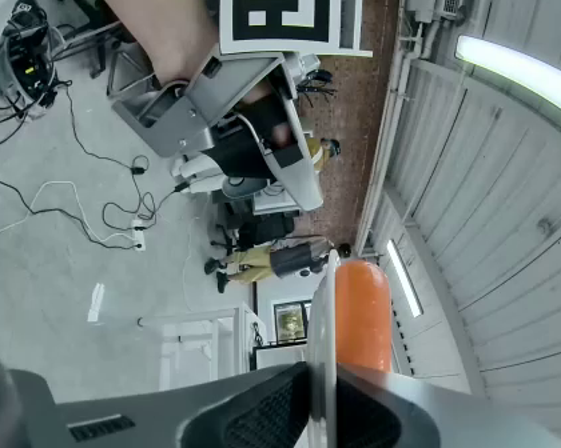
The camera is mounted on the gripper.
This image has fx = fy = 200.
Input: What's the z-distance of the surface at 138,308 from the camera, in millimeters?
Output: Approximately 1222 millimeters
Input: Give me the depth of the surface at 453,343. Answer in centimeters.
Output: Approximately 141.1 centimeters
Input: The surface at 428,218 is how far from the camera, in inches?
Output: Approximately 88.1 inches
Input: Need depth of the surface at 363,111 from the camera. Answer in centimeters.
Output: Approximately 253.4 centimeters
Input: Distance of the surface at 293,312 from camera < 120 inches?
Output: No
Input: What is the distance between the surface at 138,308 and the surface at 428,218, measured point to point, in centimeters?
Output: Approximately 317.5 centimeters
